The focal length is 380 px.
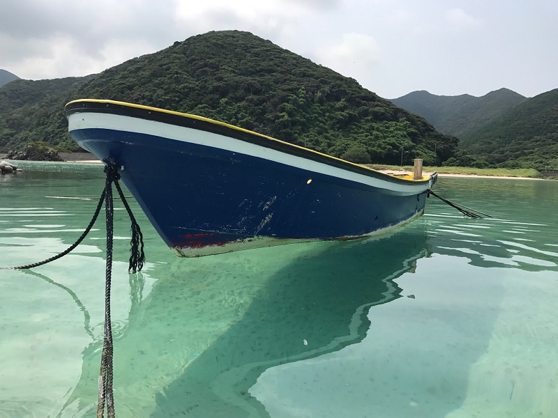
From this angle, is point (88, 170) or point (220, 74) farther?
point (220, 74)

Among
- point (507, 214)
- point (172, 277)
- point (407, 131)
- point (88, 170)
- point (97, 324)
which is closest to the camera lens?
point (97, 324)

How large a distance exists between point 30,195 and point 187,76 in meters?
67.6

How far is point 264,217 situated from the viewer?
3.79 meters

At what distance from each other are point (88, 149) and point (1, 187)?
1301 centimetres

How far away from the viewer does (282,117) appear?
6406 centimetres

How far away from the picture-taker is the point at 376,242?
6.16 meters

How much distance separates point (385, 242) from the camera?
6.23 meters

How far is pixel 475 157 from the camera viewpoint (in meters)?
67.1

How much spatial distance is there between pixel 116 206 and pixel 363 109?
67.1 metres

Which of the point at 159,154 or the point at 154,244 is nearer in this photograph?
the point at 159,154

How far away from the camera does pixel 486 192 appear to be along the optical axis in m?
19.8

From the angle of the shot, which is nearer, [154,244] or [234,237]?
[234,237]

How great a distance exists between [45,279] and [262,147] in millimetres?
2551

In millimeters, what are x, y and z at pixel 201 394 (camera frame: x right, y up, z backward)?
(-415, -1001, -2057)

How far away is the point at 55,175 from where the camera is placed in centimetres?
2258

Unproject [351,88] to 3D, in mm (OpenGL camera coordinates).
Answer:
(14837, 24872, -78500)

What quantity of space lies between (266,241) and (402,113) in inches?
2955

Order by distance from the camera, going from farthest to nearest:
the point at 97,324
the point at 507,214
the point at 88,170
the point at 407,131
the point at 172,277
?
the point at 407,131 > the point at 88,170 > the point at 507,214 > the point at 172,277 > the point at 97,324

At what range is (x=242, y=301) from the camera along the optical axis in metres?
3.48

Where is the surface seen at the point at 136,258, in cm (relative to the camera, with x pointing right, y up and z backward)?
(-136, -47, -363)

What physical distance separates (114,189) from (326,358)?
1436 centimetres

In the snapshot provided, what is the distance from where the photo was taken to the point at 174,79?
71375 mm
